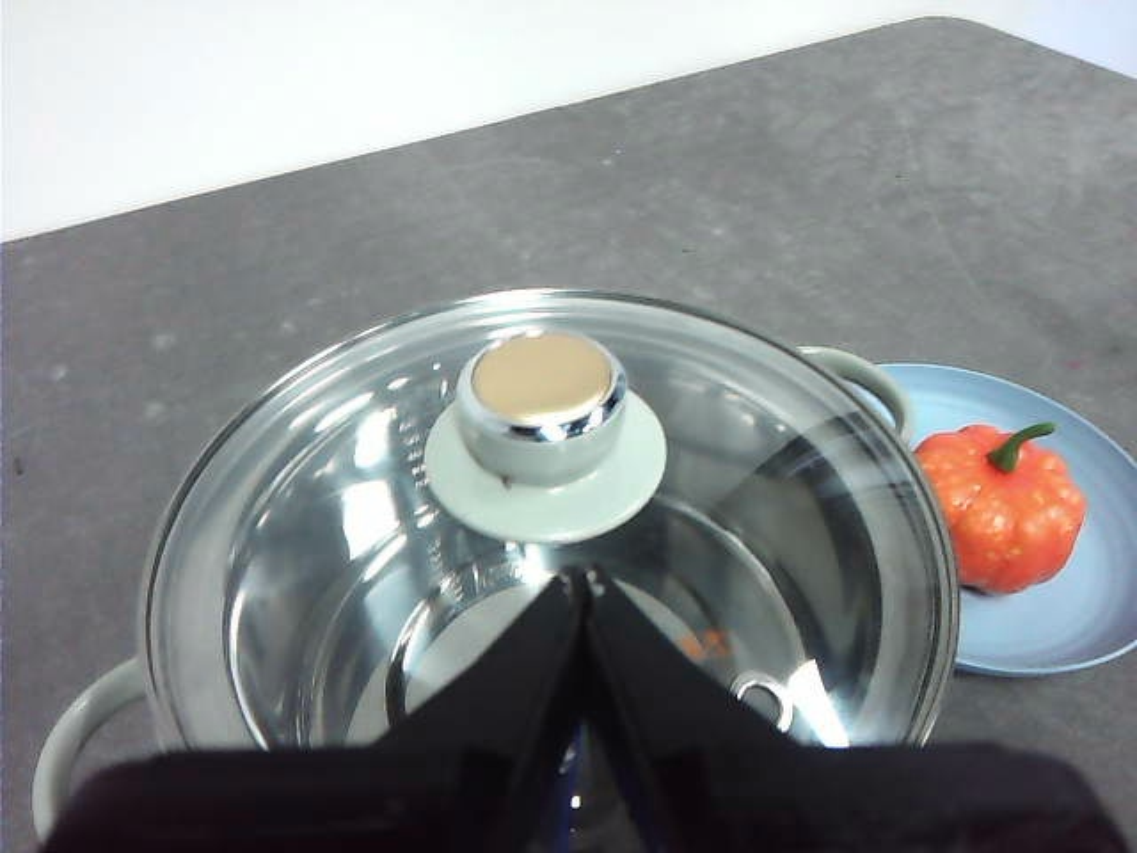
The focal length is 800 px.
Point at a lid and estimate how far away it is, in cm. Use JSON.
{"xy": [480, 445], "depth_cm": 21.4}
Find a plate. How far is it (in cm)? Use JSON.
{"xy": [1068, 622], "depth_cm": 37.9}
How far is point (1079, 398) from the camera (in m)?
0.50
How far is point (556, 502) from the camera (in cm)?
21.4
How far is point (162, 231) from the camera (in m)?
0.65
